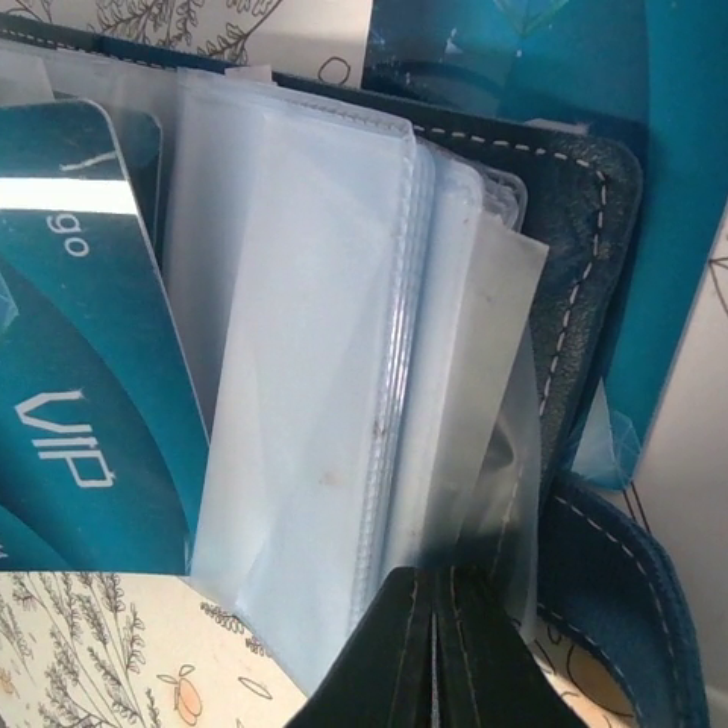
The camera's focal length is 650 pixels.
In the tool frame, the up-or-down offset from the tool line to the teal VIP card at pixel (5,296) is 4.1 centimetres up.
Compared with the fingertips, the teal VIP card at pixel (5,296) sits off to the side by 6.4 centimetres to the left.
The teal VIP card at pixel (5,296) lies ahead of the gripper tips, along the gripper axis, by 1.5 centimetres.
